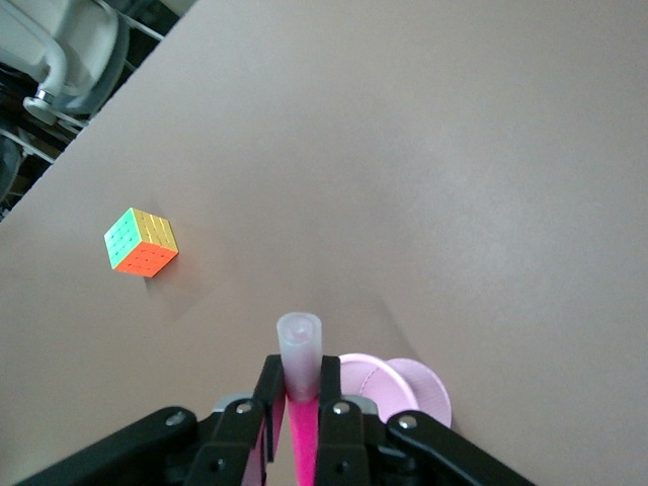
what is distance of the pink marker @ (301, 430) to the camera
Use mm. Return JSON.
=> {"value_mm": 162}
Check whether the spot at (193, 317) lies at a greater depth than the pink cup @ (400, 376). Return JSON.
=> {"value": true}
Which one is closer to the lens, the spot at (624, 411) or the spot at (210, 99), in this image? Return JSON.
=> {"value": "spot at (624, 411)"}
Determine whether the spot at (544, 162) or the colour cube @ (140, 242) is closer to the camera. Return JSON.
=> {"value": "spot at (544, 162)"}
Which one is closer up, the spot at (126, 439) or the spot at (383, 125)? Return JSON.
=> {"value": "spot at (126, 439)"}
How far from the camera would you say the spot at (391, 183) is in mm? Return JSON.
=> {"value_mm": 394}
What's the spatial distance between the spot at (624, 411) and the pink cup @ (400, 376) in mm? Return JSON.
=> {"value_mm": 158}
